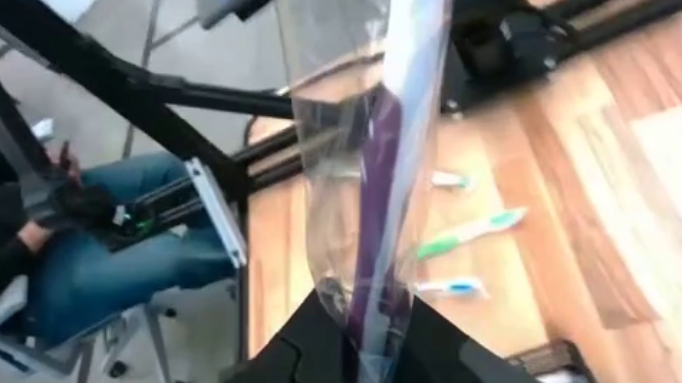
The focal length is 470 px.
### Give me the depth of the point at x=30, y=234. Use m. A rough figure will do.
Approximately 1.10 meters

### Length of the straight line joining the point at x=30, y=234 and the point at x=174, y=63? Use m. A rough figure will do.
Approximately 1.85 meters

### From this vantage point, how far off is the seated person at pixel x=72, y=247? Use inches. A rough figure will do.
Approximately 45 inches

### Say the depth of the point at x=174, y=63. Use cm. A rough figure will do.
Approximately 273 centimeters

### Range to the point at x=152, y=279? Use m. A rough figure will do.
Approximately 1.14 meters

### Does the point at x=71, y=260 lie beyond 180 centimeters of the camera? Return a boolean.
False

